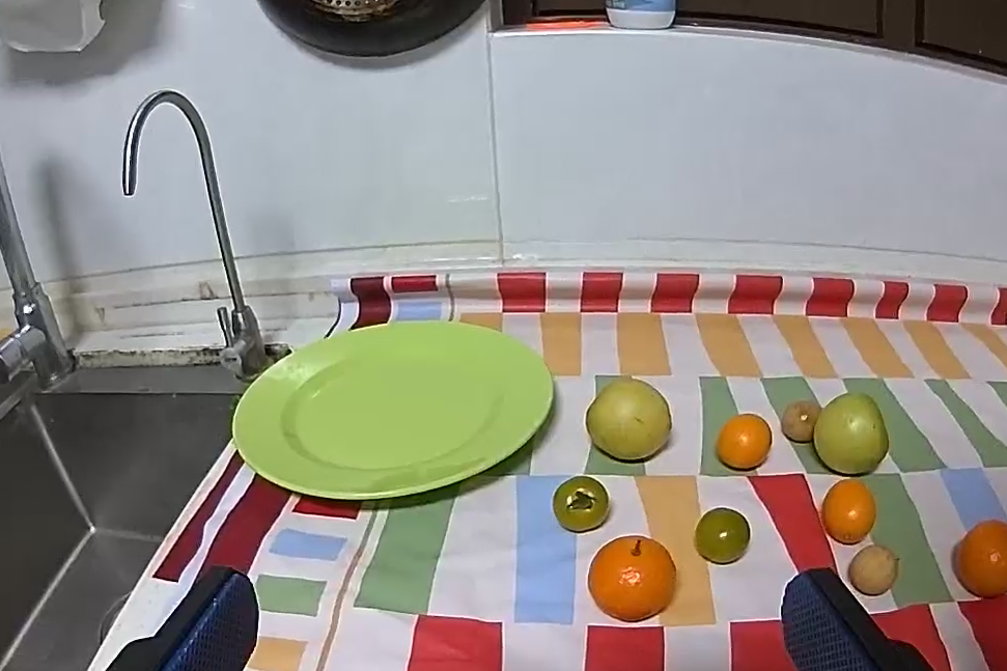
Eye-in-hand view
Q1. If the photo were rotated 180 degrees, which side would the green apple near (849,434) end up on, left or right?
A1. left

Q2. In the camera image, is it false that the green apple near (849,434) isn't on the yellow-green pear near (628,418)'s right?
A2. yes

